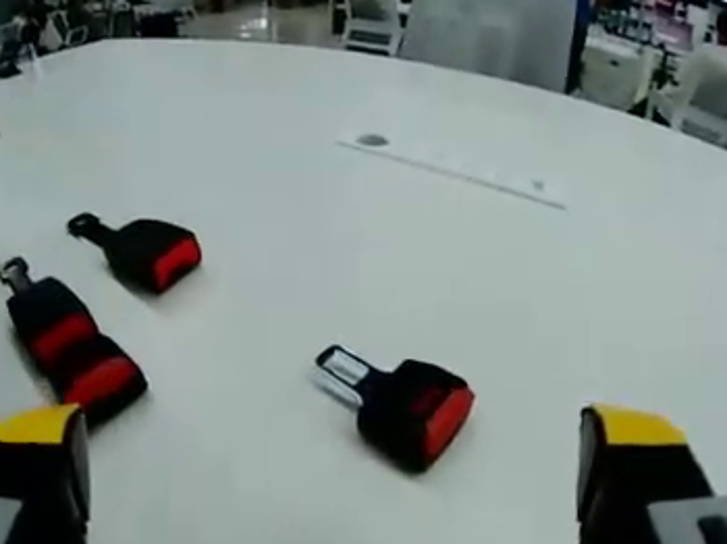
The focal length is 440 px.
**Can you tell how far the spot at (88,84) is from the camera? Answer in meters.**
about 0.798 m

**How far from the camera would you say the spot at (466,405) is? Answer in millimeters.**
about 209 mm

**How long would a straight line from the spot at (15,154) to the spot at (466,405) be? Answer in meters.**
about 0.653 m

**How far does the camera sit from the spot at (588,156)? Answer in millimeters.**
about 580 mm

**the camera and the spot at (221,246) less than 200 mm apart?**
no

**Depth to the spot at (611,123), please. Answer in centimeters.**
about 75.3 cm

